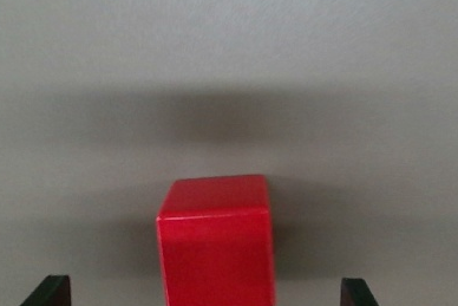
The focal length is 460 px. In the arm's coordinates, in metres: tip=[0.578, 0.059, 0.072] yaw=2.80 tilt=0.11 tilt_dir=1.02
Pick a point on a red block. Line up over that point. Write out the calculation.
Red block: at (213, 221)
Where the gripper would land: (214, 241)
Offset right in the picture: about 0.000 m
Offset up in the picture: about 0.009 m
Picture right, in the arm's axes = (cos(yaw), sin(yaw)) = (cos(2.80), sin(2.80)) = (-0.942, 0.335)
Picture up, in the arm's axes = (-sin(yaw), cos(yaw)) = (-0.335, -0.942)
Move = offset right * picture right + offset up * picture up = 0.000 * (-0.942, 0.335) + 0.009 * (-0.335, -0.942) = (-0.003, -0.008) m
Target = tip + move = (0.578, 0.059) + (-0.003, -0.008) = (0.575, 0.051) m
Length of the move = sqrt((-0.003)^2 + (-0.008)^2) = 0.009 m
Lined up before the move (within 0.02 m)? 0.009 < 0.02, so yes
